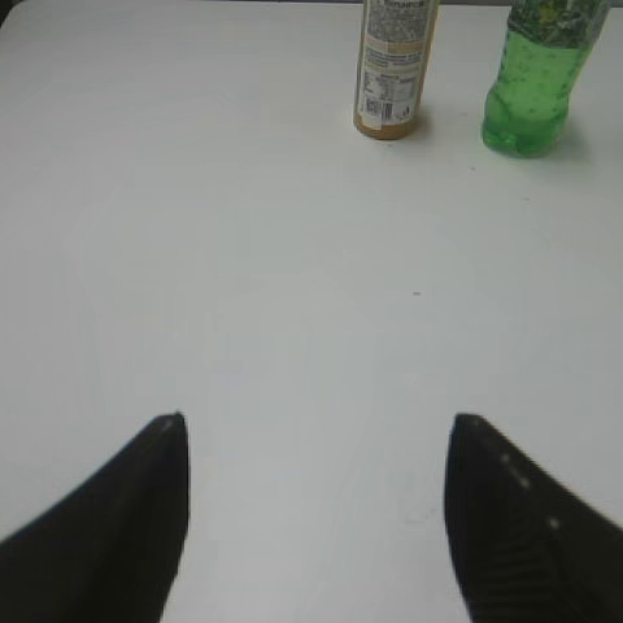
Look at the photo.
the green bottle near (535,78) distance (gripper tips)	40.9cm
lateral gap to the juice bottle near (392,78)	6.0cm right
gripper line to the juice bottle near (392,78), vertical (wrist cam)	5.6cm up
